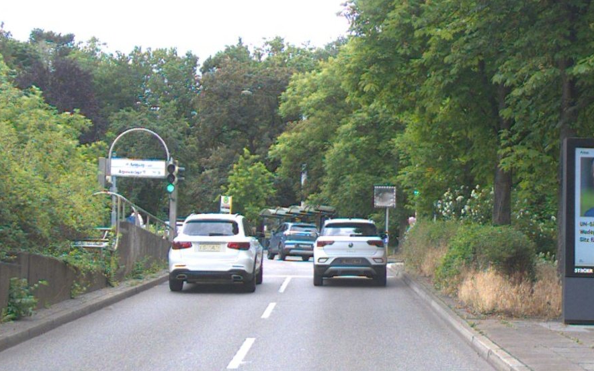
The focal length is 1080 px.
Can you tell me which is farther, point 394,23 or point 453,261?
point 394,23

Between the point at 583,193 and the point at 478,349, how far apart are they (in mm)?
3400

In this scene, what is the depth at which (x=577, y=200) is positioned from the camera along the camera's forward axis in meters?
15.5

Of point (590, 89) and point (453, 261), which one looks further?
point (453, 261)

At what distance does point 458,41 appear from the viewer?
72.8 feet

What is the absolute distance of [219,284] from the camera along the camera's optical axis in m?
22.8

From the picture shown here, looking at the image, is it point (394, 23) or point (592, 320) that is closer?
point (592, 320)

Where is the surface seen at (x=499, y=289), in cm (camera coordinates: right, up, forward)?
(319, -156, 1692)

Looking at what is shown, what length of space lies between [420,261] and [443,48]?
25.4 feet

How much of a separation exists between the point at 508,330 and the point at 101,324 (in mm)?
6224

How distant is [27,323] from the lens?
592 inches

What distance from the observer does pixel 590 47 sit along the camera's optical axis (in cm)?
1879

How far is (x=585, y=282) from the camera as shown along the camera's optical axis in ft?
50.8

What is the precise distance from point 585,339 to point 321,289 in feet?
39.9

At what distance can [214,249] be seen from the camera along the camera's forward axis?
22552mm

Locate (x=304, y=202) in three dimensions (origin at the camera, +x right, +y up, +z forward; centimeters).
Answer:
(50, -114, 7289)

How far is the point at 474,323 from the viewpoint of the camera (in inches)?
606

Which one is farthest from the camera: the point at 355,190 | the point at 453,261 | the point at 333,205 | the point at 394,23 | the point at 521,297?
the point at 333,205

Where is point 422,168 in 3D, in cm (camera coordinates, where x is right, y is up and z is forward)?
(363, 48, 3121)

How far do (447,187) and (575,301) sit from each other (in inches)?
680

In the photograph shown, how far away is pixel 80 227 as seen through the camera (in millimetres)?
22264

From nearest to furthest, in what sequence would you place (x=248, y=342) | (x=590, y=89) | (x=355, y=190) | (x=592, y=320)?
(x=248, y=342) < (x=592, y=320) < (x=590, y=89) < (x=355, y=190)

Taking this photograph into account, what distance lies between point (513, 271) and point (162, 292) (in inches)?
364
